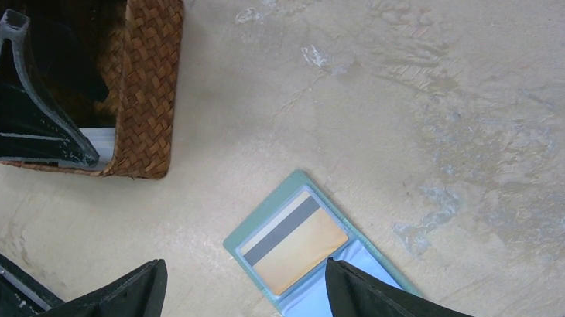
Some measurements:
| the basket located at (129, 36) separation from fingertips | 22.0 centimeters |
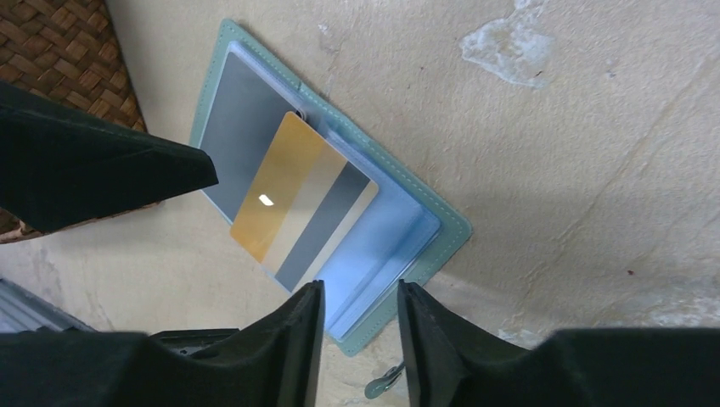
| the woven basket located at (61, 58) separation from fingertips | 23.0 centimeters |
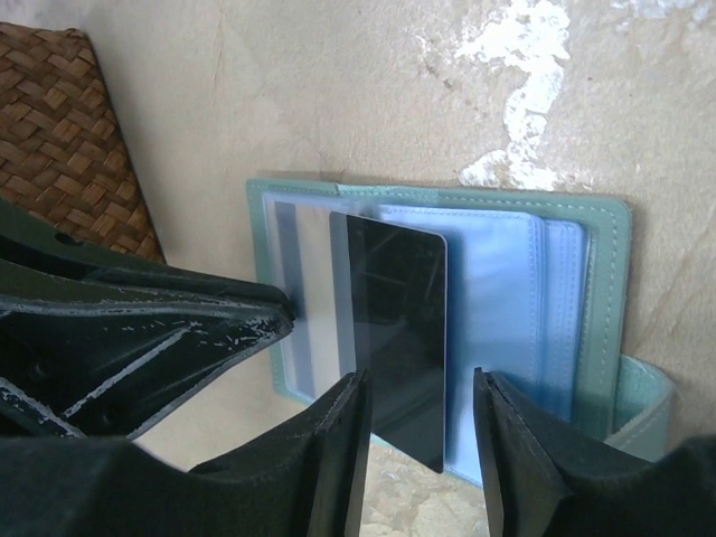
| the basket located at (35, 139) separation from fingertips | 25.7 centimeters |
